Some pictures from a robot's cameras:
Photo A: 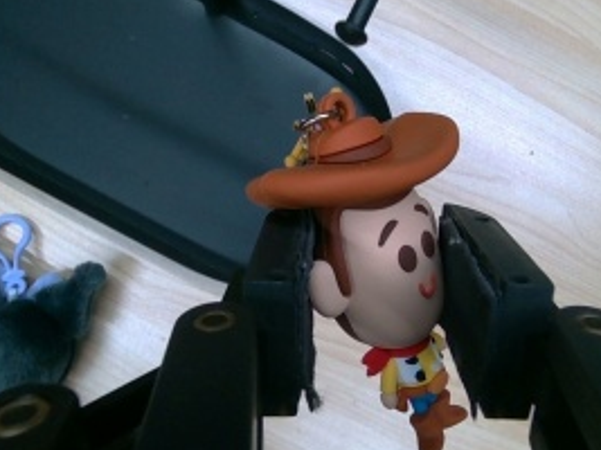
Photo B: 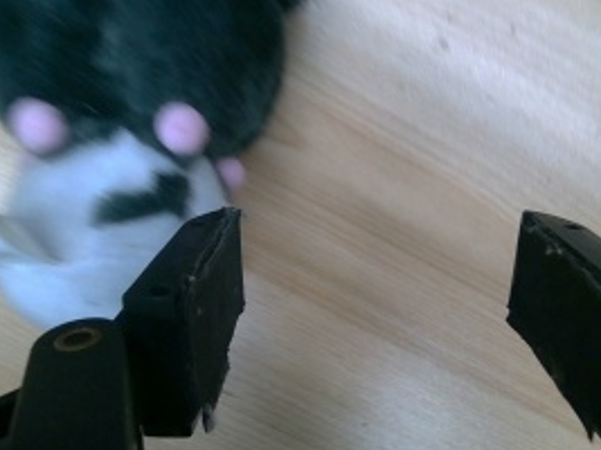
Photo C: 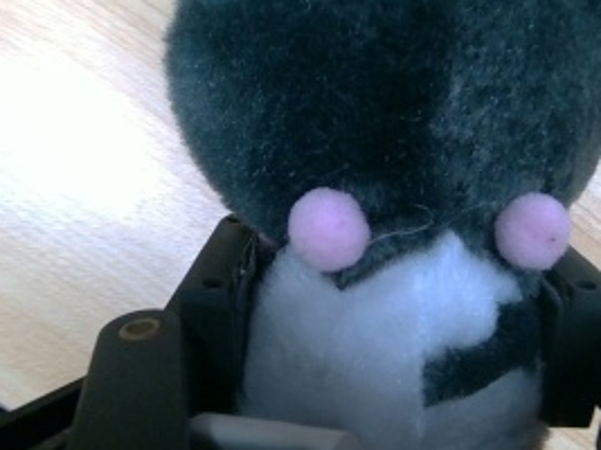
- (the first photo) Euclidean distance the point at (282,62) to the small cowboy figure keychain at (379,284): 24 cm
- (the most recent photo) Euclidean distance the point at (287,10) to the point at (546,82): 3 cm
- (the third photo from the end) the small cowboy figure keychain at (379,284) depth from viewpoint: 9 cm
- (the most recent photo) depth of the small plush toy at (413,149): 6 cm
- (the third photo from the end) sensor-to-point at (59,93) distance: 31 cm
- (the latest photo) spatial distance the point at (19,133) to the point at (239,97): 11 cm
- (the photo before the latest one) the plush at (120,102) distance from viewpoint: 11 cm
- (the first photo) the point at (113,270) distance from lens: 31 cm
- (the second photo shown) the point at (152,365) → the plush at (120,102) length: 6 cm
